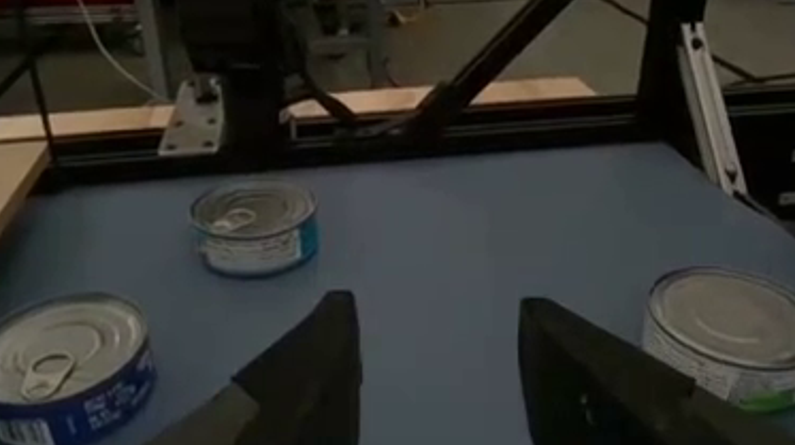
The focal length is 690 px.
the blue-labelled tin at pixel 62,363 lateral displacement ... Left 6.5 inches
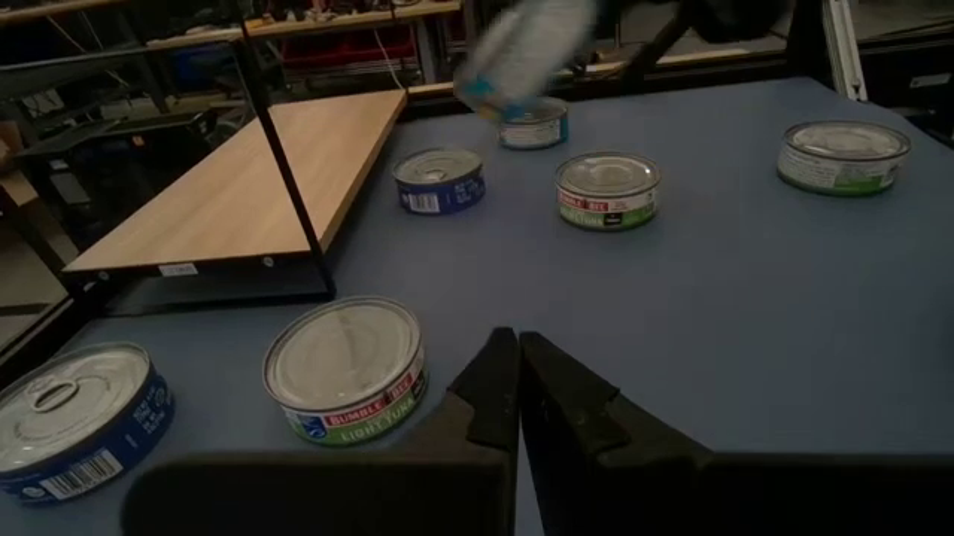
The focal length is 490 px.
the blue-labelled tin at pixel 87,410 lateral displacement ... Left 8.5 inches
